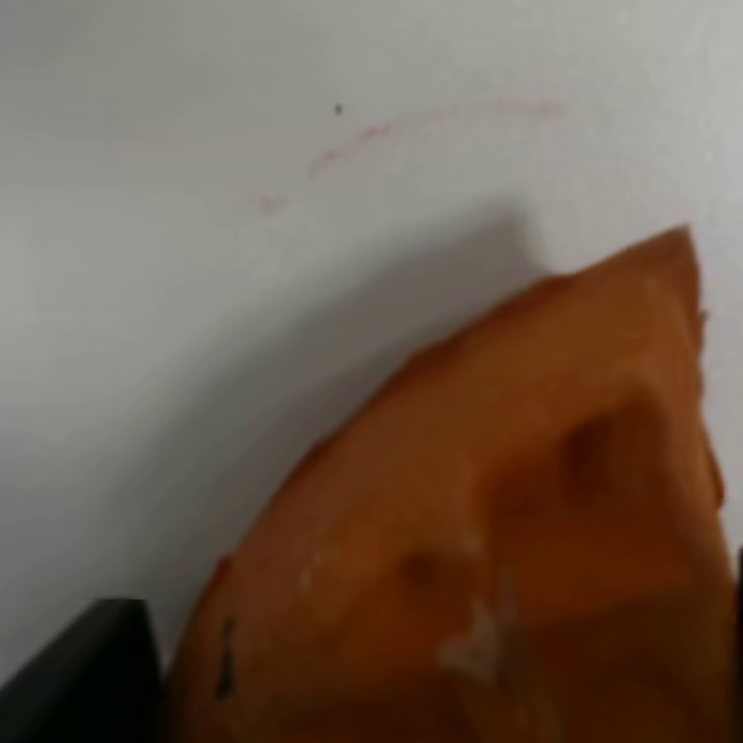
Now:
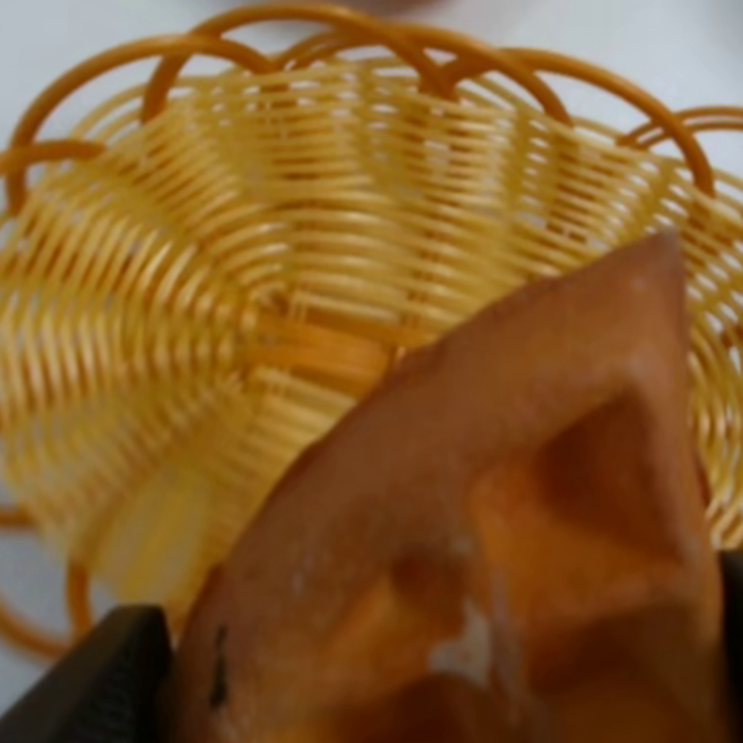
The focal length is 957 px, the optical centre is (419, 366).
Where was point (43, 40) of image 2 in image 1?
out of view
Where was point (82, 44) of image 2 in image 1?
out of view
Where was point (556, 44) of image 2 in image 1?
out of view
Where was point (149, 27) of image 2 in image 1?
out of view
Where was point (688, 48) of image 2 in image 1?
out of view
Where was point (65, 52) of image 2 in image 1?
out of view
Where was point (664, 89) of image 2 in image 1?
out of view
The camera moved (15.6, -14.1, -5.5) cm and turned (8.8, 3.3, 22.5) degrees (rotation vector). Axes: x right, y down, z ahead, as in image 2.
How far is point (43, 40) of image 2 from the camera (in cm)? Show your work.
In image 1: out of view, so can't triangulate
Depth ≈ 17.7 cm
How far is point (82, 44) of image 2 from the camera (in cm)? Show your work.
In image 1: out of view, so can't triangulate
Depth ≈ 17.8 cm
